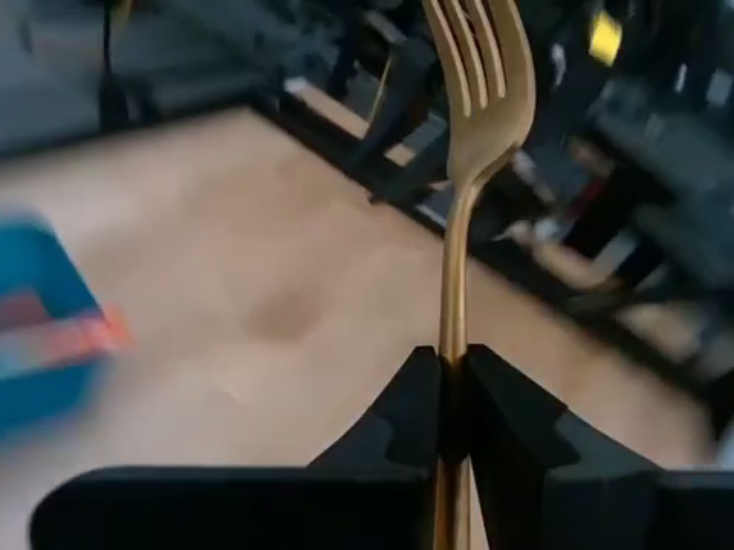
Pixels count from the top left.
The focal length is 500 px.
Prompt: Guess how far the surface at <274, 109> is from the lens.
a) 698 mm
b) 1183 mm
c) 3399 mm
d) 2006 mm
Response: a

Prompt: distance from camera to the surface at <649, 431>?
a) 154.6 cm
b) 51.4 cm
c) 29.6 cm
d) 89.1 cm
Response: b

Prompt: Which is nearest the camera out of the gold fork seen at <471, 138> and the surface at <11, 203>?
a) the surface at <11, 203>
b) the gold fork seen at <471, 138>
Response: b

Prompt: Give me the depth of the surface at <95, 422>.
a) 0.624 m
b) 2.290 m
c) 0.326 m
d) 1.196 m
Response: c

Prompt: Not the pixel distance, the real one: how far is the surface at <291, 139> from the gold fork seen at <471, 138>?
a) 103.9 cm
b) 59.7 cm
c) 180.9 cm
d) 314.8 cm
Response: b

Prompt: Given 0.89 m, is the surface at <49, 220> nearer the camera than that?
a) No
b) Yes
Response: b

